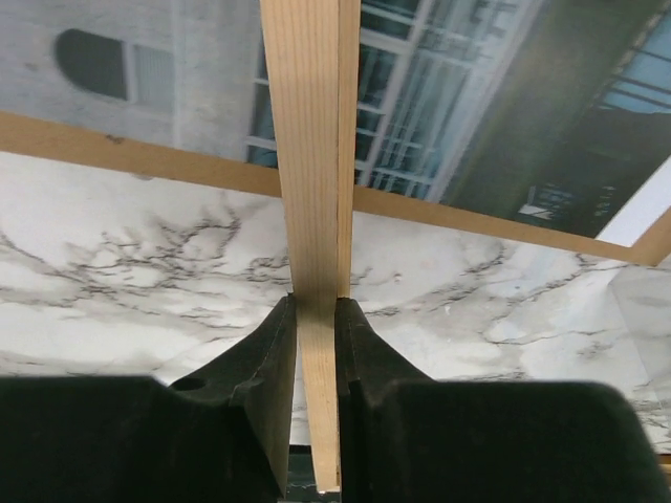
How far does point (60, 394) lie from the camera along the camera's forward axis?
0.033m

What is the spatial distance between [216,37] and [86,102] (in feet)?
0.144

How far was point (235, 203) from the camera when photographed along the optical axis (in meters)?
0.146

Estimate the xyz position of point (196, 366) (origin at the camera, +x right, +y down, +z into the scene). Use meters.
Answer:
(-0.080, 0.062, 0.230)

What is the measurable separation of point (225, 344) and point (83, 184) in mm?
104

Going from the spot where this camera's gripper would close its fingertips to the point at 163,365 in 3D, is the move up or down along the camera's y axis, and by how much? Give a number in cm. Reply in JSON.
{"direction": "down", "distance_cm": 4.3}

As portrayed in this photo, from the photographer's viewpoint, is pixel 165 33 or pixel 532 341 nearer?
pixel 165 33

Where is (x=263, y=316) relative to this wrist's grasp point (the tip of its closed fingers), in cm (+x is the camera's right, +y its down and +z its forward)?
(-2.9, 1.0, 4.5)

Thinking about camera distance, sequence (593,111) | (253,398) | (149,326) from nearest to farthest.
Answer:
(253,398) < (593,111) < (149,326)

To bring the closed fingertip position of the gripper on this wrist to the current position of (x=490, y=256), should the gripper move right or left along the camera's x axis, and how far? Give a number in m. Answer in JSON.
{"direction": "right", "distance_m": 0.066}

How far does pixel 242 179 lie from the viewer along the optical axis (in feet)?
0.434

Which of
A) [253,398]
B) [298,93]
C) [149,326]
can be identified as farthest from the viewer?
[149,326]

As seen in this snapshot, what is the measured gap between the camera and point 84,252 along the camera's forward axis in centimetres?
16.6

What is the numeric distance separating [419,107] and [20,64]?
108mm

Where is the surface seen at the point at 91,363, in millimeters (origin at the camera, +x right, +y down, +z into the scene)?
(-141, 61, 232)

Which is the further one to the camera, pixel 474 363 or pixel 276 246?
pixel 474 363

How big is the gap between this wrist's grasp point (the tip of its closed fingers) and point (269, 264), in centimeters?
3.2

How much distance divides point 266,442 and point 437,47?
9.9 centimetres

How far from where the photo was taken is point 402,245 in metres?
0.158

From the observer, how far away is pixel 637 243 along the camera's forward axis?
14.9 centimetres

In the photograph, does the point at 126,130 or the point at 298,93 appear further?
the point at 126,130

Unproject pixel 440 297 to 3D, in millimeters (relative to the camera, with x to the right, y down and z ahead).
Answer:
(45, 18, 180)

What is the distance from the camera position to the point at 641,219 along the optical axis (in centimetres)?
14.1

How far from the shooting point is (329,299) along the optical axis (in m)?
0.139

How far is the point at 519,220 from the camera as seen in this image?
14.3 centimetres

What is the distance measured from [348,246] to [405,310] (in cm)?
6.9
